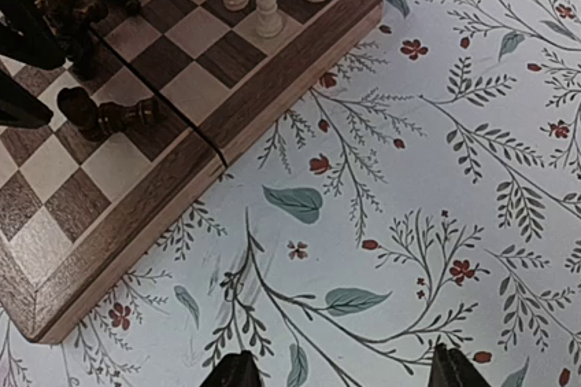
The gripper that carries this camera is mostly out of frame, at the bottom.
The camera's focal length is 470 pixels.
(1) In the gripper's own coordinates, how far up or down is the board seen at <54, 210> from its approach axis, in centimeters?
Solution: down 4.1 centimeters
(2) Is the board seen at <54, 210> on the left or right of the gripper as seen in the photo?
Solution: left
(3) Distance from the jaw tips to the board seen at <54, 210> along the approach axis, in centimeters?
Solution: roughly 11.5 centimeters
